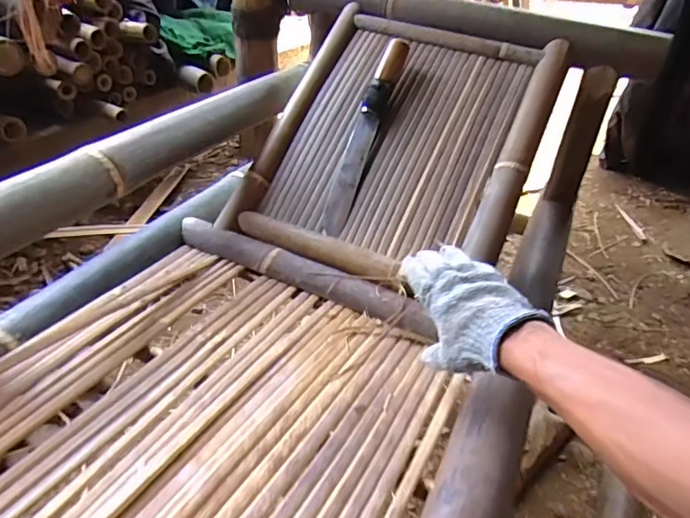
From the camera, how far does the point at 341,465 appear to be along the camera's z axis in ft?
1.578

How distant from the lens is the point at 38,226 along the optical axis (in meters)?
0.545

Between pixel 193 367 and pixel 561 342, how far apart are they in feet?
1.242

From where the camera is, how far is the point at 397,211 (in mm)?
744

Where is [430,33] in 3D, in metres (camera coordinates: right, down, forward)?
(0.142, -0.377, 0.852)

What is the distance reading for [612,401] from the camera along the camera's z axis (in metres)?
0.343

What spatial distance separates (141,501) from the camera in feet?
1.404

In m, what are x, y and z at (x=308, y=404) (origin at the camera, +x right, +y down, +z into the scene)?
(-0.038, 0.152, 0.533)

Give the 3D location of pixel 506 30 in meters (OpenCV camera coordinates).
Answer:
(0.258, -0.365, 0.816)

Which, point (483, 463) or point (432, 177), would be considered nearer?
point (483, 463)

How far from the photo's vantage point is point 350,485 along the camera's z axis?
1.524 feet

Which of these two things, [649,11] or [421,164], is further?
[649,11]

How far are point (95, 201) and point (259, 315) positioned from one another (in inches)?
9.24

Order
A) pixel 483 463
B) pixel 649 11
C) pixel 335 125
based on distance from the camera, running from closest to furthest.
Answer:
pixel 483 463, pixel 335 125, pixel 649 11

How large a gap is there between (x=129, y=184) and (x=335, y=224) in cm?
28.2

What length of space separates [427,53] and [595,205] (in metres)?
1.047

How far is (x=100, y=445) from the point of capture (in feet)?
1.568

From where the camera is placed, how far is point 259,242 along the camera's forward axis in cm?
74.4

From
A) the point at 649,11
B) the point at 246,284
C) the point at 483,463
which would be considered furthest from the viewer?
the point at 649,11

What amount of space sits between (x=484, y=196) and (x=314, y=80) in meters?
0.365

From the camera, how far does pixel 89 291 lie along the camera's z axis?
646 mm

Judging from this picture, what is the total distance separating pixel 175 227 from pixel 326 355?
1.083 feet

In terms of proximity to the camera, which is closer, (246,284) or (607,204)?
(246,284)
